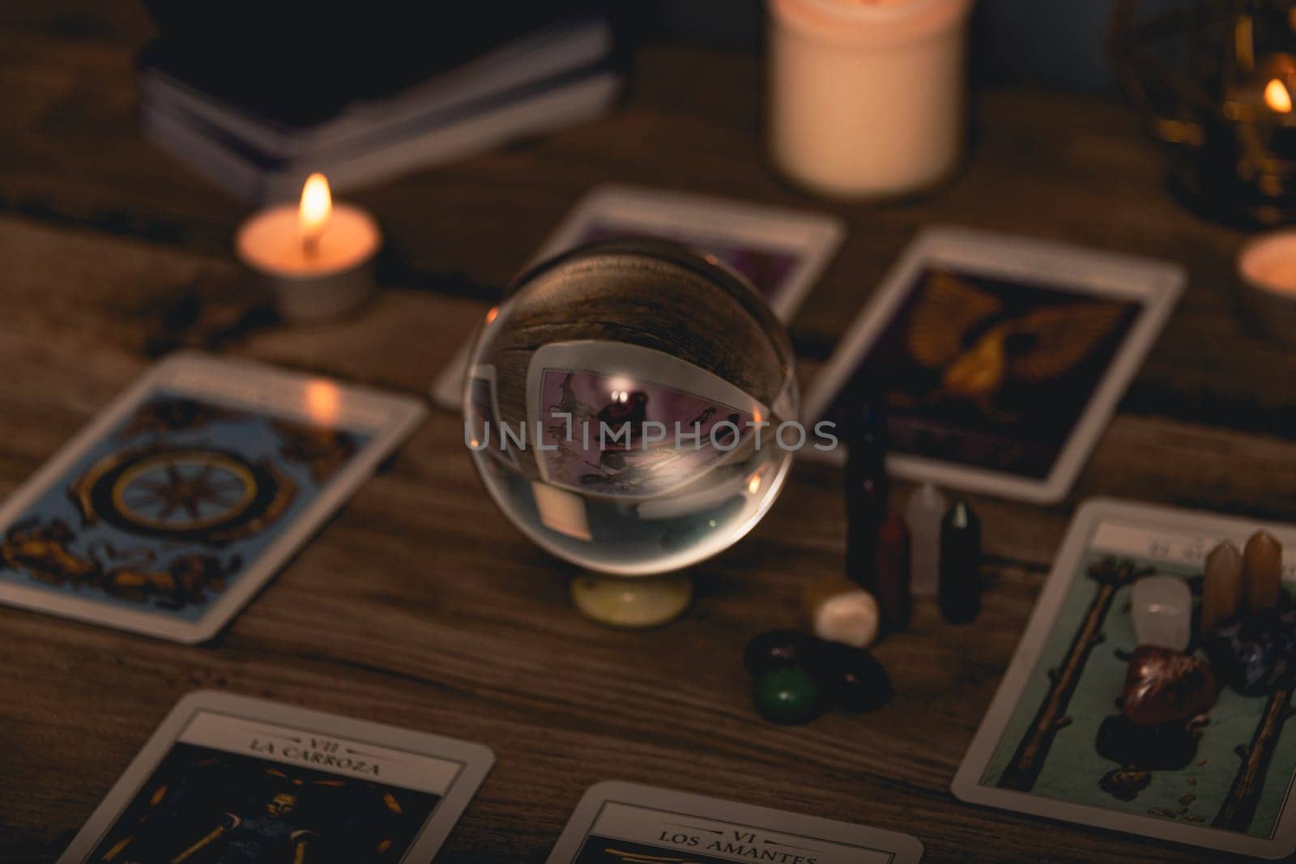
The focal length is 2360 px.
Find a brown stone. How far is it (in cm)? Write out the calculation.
Location: (1221, 587)
Opposite edges: (1209, 634), (1230, 540)
Size in pixels = sqrt((1230 - 1209)^2 + (634 - 540)^2) = 96 px
Physical size: about 2.1 cm
Distance = focal length * physical size / size in pixels = 2360 * 2.1 / 96 = 51.6 cm
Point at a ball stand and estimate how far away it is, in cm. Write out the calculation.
Location: (632, 598)
Opposite edges: (572, 598), (692, 600)
Size in pixels = sqrt((692 - 572)^2 + (600 - 598)^2) = 120 px
Physical size: about 2.8 cm
Distance = focal length * physical size / size in pixels = 2360 * 2.8 / 120 = 55.1 cm
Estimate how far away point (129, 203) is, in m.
0.699
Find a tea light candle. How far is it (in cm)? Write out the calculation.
Location: (313, 253)
Opposite edges: (250, 218), (373, 287)
Size in pixels = sqrt((373 - 250)^2 + (287 - 218)^2) = 141 px
Physical size: about 3.8 cm
Distance = focal length * physical size / size in pixels = 2360 * 3.8 / 141 = 63.6 cm
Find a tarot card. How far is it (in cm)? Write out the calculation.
Location: (704, 228)
Opposite edges: (447, 364), (836, 220)
Size in pixels = sqrt((836 - 447)^2 + (364 - 220)^2) = 415 px
Physical size: about 11.8 cm
Distance = focal length * physical size / size in pixels = 2360 * 11.8 / 415 = 67.1 cm
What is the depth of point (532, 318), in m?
0.503
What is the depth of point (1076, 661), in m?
0.528
